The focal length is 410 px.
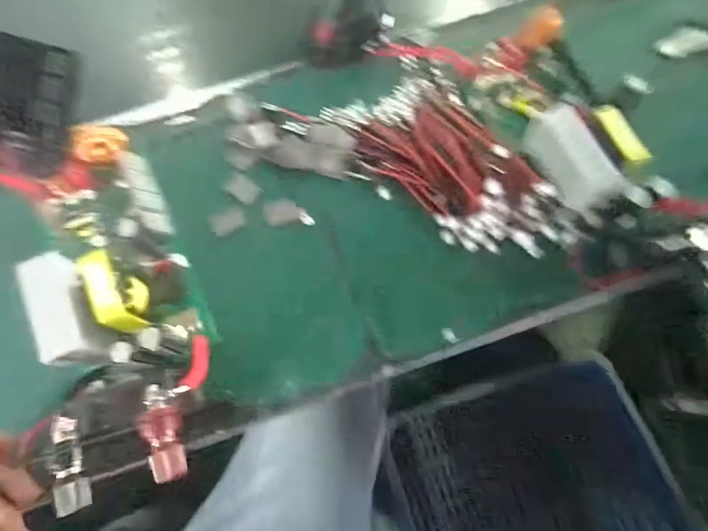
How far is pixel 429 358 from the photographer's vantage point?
1.015 feet

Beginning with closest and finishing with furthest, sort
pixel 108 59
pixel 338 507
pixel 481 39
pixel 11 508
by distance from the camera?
pixel 11 508 → pixel 481 39 → pixel 338 507 → pixel 108 59

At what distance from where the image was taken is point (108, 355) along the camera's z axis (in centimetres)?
24.5

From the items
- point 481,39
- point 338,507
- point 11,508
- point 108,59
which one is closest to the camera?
point 11,508

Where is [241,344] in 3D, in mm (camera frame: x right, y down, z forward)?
(-83, 58, 298)

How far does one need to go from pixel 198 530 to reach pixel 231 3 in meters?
1.022

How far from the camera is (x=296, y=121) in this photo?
0.348m

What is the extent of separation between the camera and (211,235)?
1.029 feet

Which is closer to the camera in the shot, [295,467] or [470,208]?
[470,208]

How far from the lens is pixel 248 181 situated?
12.97 inches

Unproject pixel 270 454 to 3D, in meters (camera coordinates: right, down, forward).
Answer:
(-0.096, 0.214, 0.462)

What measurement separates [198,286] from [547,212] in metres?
0.269

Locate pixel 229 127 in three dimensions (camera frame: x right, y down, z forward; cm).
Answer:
(-10.6, -11.7, 34.1)

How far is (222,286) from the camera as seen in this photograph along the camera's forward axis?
0.307 metres

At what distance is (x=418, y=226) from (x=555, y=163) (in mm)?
107

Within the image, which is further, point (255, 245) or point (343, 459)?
point (343, 459)

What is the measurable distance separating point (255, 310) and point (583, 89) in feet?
1.038

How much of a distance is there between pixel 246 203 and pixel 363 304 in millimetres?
123

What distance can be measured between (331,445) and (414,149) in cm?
33.7

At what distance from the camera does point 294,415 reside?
1.568ft

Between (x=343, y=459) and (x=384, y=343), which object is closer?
(x=384, y=343)

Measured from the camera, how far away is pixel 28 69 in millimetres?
284

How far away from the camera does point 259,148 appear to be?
33.8 cm
